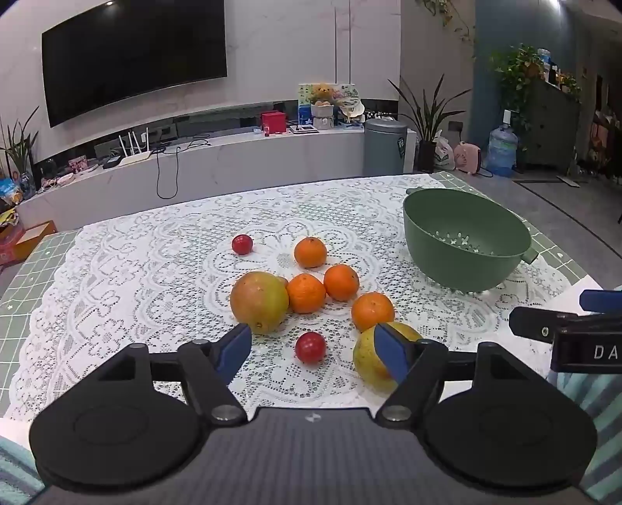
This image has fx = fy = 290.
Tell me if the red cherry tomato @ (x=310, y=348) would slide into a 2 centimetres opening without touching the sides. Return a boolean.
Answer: false
